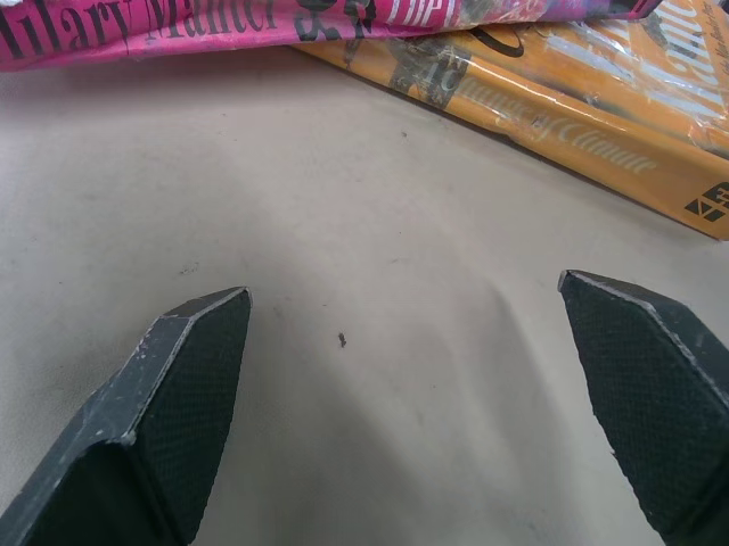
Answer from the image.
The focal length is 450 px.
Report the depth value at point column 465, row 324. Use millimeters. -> ~125mm.
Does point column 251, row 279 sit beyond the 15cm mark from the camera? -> Nope.
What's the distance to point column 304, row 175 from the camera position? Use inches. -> ~5.4in.
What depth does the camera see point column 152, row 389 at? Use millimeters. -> ~61mm.
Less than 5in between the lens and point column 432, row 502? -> Yep.
